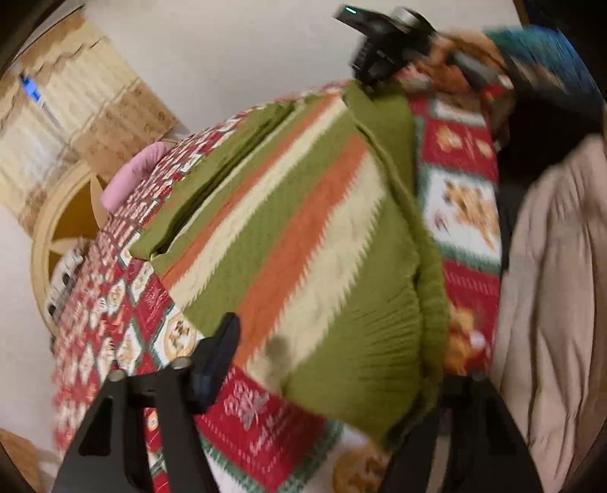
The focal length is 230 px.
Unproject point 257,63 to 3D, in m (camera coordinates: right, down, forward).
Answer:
(-0.297, -1.454, 1.251)

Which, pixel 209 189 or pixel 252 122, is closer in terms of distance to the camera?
pixel 209 189

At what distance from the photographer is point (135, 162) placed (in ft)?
3.478

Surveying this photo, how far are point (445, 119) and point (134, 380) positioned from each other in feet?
1.190

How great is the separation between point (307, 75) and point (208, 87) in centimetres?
108.0

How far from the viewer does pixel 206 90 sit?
1658 millimetres

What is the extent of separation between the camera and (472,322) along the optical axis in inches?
3.98

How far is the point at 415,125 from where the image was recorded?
0.219 metres

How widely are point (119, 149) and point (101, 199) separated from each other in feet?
1.597

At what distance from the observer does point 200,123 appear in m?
1.749

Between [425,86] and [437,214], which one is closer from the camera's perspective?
[437,214]

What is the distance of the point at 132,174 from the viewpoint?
1.045 m

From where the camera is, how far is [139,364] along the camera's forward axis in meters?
0.184

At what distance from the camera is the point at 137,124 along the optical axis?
1277 mm

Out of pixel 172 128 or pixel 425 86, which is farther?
pixel 172 128

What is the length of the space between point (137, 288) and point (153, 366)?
15.8 cm

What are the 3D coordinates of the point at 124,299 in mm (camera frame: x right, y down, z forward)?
(-272, 64, 290)
